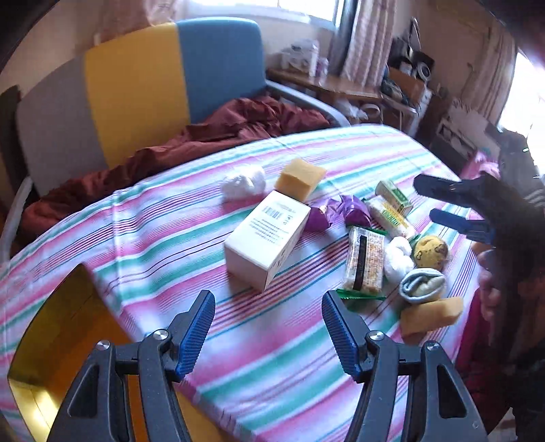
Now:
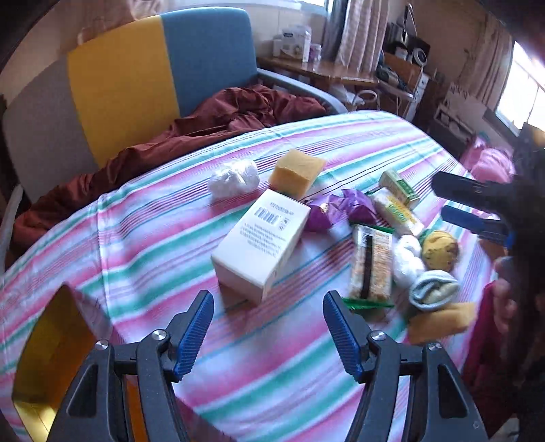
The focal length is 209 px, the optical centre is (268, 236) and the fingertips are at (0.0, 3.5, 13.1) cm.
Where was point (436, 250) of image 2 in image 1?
[426, 251]
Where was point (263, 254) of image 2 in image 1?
[268, 243]
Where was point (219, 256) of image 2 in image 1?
[231, 243]
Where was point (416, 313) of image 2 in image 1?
[405, 305]
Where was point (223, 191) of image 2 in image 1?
[233, 192]
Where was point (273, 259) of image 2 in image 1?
[277, 248]
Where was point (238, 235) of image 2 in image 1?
[247, 226]
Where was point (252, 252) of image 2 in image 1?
[260, 241]
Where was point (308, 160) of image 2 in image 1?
[310, 168]
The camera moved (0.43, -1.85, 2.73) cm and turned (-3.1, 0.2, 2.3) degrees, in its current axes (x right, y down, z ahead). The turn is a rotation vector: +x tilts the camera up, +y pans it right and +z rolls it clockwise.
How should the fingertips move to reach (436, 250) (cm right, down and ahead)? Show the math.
Same point in image 1: (426, 251)
Lens distortion: too large to triangulate
Estimated depth ≈ 20.6 cm
Right of the camera ≈ 21.9 cm
Down from the camera ≈ 1.8 cm
From the fingertips = (right, down, depth) − fingertips = (21.9, 1.8, 20.6) − (0.0, 3.5, 13.1) = (21.9, -1.7, 7.5) cm
Between the fingers? no
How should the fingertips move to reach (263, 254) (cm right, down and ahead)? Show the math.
Same point in image 1: (268, 243)
Lens distortion: small
With the camera's turn undone = (268, 243) rotated by (3.1, -0.2, -2.3) degrees = (267, 232)
Disparity in y = 232 − 254 = -22 px
Pixels from centre = 232 − 236 = -4 px
Depth = (focal length × move down − pixels from centre × move ahead) / disparity = (209 × (-1.85) − (-4) × 2.73) / (-22) = (-386.65 − (-10.92)) / (-22) = -375.73 / (-22) = 17.1 cm
Right of the camera = (x − centre x) × depth / focal length = (263 − 268) × 17.1 / 209 = -0.4 cm
Down from the camera = (y − centre y) × depth / focal length = (254 − 236) × 17.1 / 209 = 1.5 cm
From the fingertips = (right, down, depth) − fingertips = (-0.4, 1.5, 17.1) − (0.0, 3.5, 13.1) = (-0.4, -2.0, 4.0) cm
Between the fingers? no
